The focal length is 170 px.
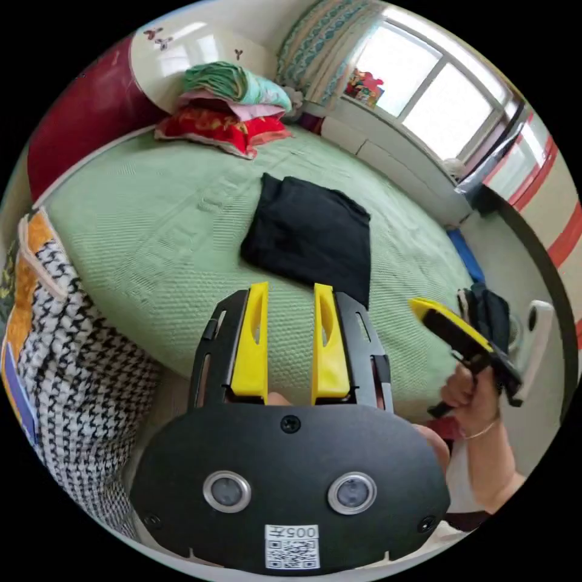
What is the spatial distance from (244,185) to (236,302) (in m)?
0.374

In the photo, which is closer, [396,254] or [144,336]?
[144,336]

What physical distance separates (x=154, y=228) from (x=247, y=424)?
1.051 ft

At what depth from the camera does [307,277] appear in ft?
0.955

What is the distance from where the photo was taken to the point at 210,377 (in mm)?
63

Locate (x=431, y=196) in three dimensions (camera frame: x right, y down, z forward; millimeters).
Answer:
(1441, -1037, 1250)

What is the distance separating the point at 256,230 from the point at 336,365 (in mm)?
264

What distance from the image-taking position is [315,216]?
0.357 meters

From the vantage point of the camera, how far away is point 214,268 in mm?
242

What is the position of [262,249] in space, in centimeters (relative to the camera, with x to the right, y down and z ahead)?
(-5.3, -7.6, 27.2)

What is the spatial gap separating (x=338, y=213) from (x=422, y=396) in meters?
0.503

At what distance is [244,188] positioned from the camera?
341 mm

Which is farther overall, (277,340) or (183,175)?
(183,175)

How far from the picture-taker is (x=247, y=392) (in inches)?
2.42

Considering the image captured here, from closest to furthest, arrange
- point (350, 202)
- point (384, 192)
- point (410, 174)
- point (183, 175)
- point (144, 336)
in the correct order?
point (144, 336) < point (183, 175) < point (350, 202) < point (384, 192) < point (410, 174)

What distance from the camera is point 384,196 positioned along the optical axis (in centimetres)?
79.1

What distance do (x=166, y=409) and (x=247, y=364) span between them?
0.668m

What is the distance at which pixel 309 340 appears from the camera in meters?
0.255

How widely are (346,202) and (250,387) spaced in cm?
51.8

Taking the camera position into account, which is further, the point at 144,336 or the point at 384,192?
the point at 384,192

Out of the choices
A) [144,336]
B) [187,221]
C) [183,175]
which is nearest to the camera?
[144,336]

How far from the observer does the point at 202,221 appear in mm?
266

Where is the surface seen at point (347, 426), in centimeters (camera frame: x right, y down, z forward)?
(1.8, 4.4, 4.5)
